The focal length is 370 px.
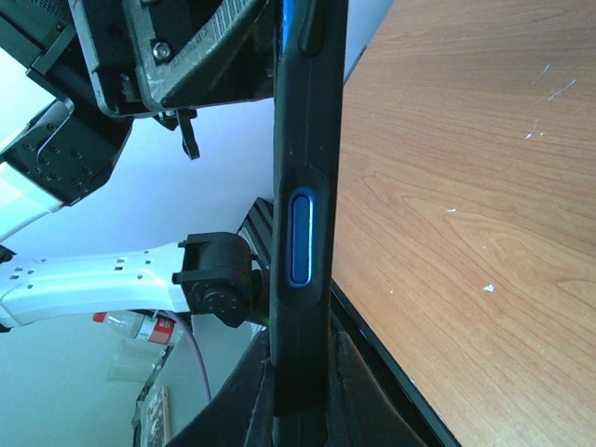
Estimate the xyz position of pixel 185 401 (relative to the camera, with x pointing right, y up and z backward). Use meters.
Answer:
(-0.188, -0.303, -0.608)

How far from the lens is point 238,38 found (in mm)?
126

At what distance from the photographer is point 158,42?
144 mm

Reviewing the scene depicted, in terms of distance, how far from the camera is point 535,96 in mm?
299

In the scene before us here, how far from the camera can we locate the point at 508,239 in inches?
10.69

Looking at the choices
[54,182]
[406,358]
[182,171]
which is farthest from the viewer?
[182,171]

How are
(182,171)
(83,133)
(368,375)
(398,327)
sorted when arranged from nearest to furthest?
(368,375) → (83,133) → (398,327) → (182,171)

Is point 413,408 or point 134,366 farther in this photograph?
point 134,366

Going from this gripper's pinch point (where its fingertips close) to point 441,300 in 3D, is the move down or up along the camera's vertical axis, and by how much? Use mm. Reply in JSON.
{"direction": "down", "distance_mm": 32}

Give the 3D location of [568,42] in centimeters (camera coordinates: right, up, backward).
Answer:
(22.0, 14.6, -29.3)

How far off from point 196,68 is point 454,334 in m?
0.256

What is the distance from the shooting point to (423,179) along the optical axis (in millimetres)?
370

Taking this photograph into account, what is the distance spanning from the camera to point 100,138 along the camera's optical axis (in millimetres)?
248

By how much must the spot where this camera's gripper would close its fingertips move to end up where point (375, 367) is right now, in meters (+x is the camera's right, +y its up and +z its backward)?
(0.069, -0.099, -0.233)

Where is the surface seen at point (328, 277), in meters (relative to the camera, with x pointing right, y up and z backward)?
(0.006, -0.011, -0.069)

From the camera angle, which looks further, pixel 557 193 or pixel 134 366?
pixel 134 366

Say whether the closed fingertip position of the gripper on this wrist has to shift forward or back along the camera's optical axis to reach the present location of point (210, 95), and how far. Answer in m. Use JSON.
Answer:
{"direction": "forward", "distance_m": 0.074}

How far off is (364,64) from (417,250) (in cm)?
36.0

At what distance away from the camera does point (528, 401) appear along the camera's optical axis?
0.725 feet

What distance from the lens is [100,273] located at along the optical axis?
14.47 inches

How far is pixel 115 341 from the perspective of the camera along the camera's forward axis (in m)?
0.761

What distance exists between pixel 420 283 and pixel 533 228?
0.330ft

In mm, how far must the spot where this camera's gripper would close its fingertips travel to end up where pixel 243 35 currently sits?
104

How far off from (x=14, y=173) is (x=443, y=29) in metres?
0.465

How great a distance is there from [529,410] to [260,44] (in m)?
0.257

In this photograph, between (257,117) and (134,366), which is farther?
(134,366)

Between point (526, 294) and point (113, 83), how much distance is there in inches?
10.87
